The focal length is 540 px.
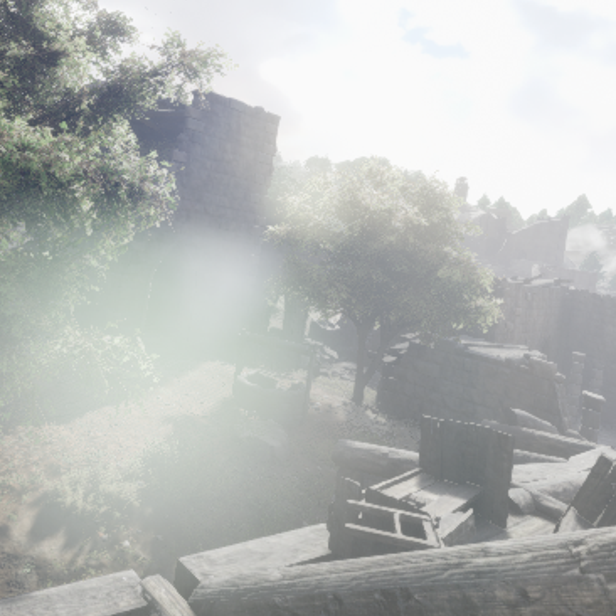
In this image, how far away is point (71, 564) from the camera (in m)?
7.51

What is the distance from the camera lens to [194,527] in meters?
8.94

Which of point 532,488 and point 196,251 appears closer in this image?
point 532,488

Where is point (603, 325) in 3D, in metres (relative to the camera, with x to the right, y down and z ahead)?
(16.64, 0.72, 32.44)

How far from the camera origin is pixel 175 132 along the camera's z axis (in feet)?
76.2

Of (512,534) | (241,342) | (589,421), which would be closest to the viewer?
(512,534)

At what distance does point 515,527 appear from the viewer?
6.26 m

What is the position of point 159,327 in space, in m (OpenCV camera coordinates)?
(-6.83, 0.76, 24.28)

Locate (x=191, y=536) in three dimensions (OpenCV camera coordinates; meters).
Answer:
(-1.87, 3.47, 8.84)

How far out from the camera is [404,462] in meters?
8.09

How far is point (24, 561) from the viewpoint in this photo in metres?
7.29

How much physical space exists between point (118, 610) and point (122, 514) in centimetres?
549

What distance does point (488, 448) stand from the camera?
6.24m

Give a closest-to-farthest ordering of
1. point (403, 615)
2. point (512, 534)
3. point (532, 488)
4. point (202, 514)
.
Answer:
1. point (403, 615)
2. point (512, 534)
3. point (532, 488)
4. point (202, 514)

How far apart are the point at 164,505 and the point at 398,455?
3.90 metres

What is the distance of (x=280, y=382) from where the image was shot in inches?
682

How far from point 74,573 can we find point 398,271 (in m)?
11.3

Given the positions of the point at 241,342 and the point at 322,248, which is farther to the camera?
the point at 322,248

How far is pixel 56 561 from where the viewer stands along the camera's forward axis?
746 cm

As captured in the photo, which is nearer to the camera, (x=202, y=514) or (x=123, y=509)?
(x=123, y=509)

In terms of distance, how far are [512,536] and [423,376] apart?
11.7 meters

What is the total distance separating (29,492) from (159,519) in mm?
1974

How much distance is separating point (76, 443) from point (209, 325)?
37.5ft
